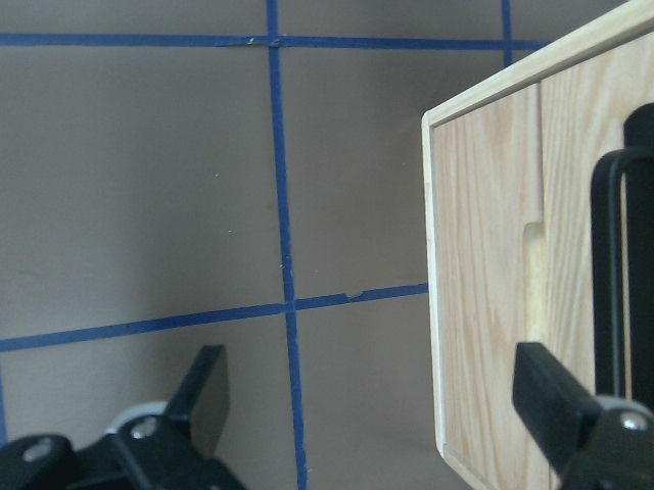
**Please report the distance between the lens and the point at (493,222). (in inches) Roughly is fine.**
14

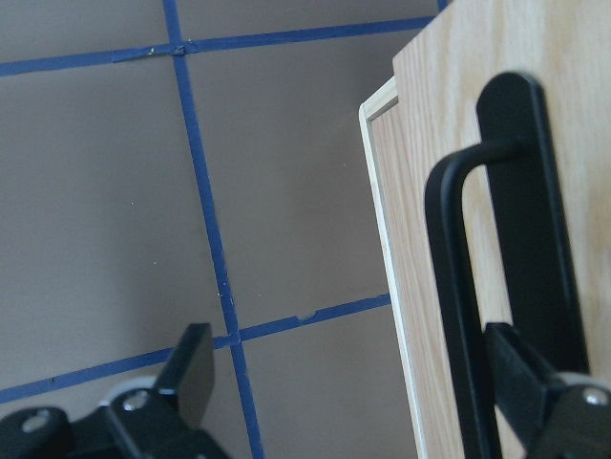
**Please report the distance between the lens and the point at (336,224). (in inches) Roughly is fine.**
15

